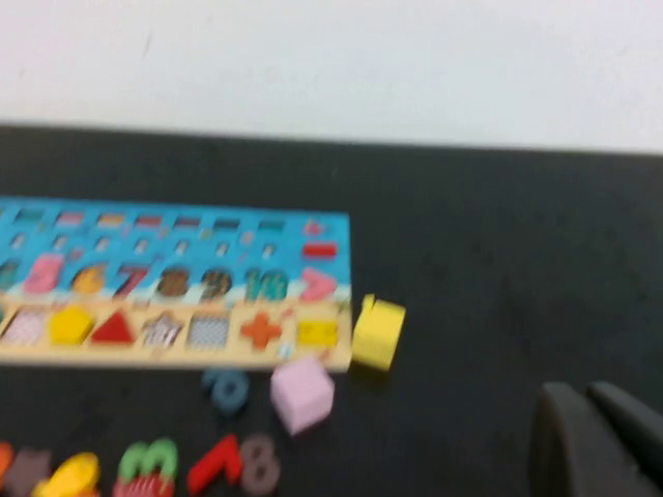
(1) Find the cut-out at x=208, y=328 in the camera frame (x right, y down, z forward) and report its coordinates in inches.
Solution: (-3.7, 2.4, 20.5)
